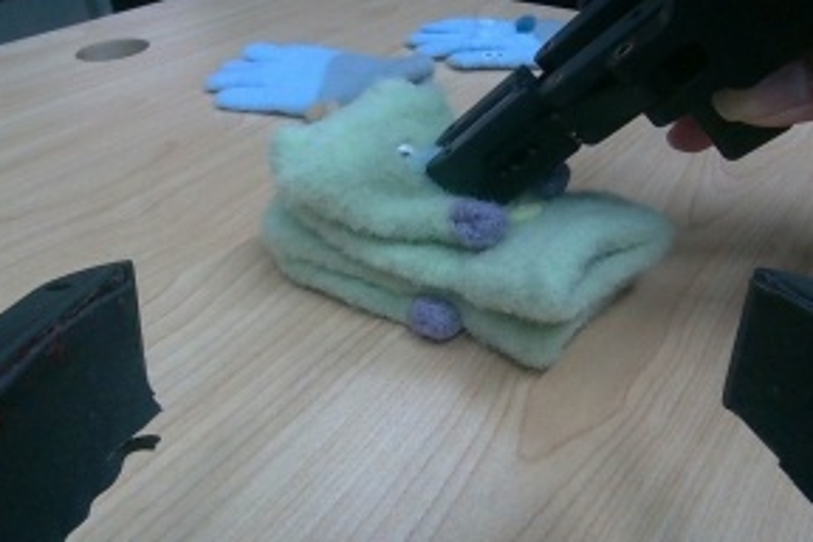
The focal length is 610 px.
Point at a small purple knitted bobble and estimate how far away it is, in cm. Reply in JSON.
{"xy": [475, 218], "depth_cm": 16.6}
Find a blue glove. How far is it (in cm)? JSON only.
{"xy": [297, 80], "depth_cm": 32.9}
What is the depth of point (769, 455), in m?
0.146
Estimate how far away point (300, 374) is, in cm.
17.3
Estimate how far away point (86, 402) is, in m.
0.076
